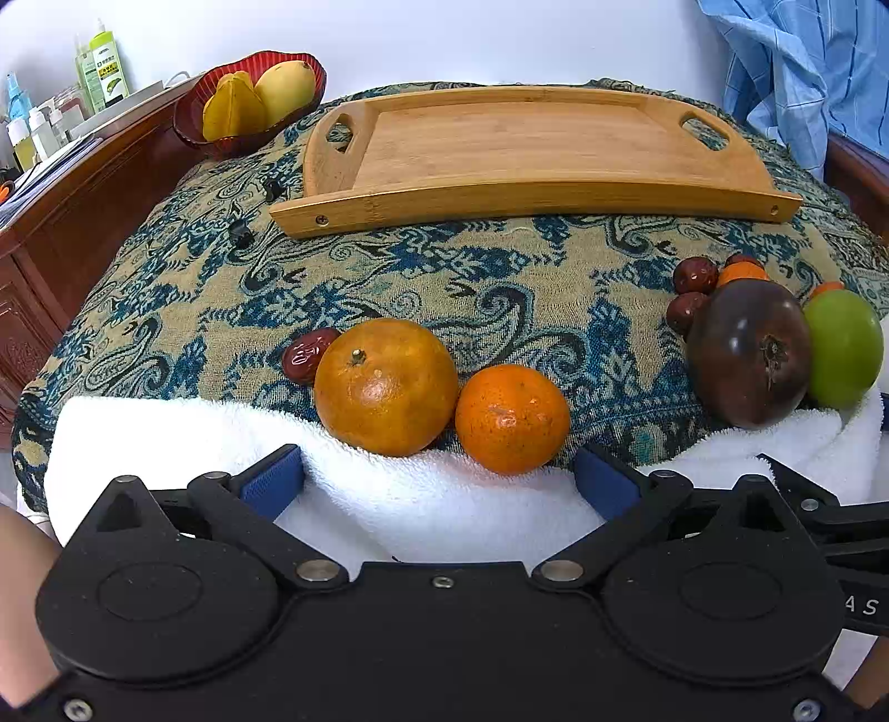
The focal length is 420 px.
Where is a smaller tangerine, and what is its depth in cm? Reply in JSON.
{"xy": [512, 418], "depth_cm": 13.5}
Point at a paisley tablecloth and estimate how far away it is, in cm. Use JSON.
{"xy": [500, 278], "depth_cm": 21.2}
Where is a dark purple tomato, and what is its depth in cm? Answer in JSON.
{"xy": [748, 351], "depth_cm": 12.8}
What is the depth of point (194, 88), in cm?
43.3
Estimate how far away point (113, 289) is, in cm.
27.1
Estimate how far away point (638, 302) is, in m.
0.193
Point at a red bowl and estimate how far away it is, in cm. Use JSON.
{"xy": [192, 120], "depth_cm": 41.8}
